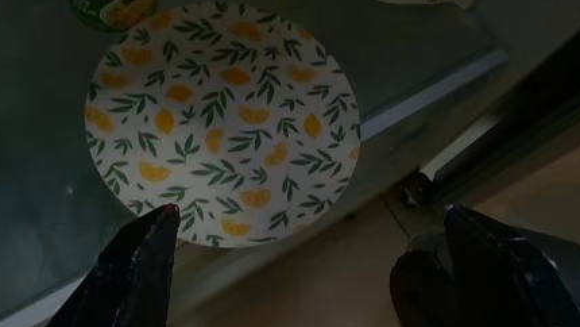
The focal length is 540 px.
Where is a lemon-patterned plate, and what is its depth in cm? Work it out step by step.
Location: (224, 120)
Opposite edges: (103, 58), (343, 189)
Size in the image = √((343 - 103)² + (189 - 58)²) = 273 px
True size ≈ 13.6 cm
Depth = focal length · true size / size in the image = 540 · 13.6 / 273 = 26.9 cm
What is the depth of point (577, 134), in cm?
32.9
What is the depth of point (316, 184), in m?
0.269
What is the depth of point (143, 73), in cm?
27.2
